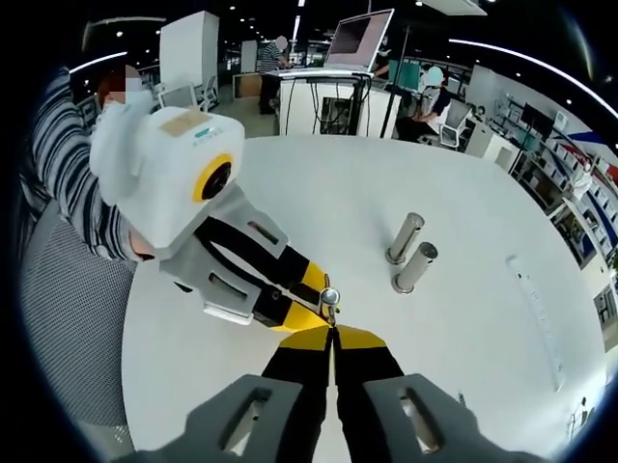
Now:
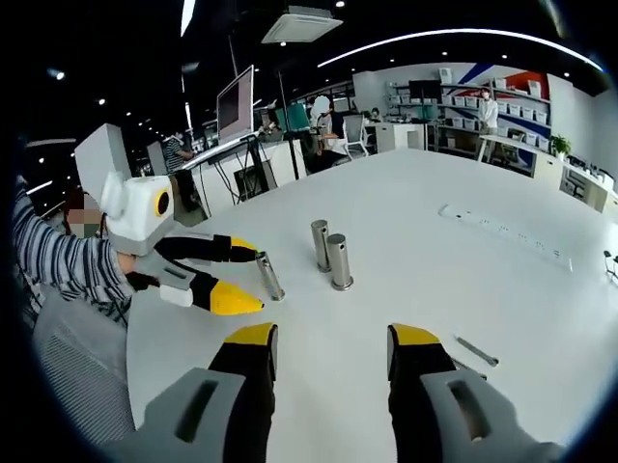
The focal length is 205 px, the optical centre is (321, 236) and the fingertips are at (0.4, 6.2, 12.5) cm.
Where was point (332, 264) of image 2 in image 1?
[406, 265]
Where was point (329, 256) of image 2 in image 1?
[408, 255]
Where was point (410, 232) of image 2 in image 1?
[478, 267]
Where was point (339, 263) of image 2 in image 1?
[415, 272]
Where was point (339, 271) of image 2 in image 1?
[409, 278]
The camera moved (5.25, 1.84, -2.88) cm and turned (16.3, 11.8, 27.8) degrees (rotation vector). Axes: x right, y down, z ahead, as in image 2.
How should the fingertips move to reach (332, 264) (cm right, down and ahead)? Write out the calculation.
In image 1: (406, 265)
Lens distortion: too large to triangulate
Estimated depth ≈ 21.5 cm
Right of the camera = (x - centre x) * depth / focal length = (332 - 321) * 21.5 / 205 = 1.2 cm
Down from the camera = (y - centre y) * depth / focal length = (264 - 236) * 21.5 / 205 = 2.9 cm
From the fingertips = (right, down, depth) - fingertips = (1.2, 2.9, 21.5) - (0.4, 6.2, 12.5) = (0.8, -3.3, 9.0) cm
Between the fingers? no
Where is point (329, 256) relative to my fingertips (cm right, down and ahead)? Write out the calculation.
In image 1: (408, 255)
Lens distortion: too large to triangulate
Estimated depth ≈ 21.3 cm
Right of the camera = (x - centre x) * depth / focal length = (329 - 321) * 21.3 / 205 = 0.8 cm
Down from the camera = (y - centre y) * depth / focal length = (256 - 236) * 21.3 / 205 = 2.1 cm
From the fingertips = (right, down, depth) - fingertips = (0.8, 2.1, 21.3) - (0.4, 6.2, 12.5) = (0.4, -4.1, 8.8) cm
Between the fingers? no
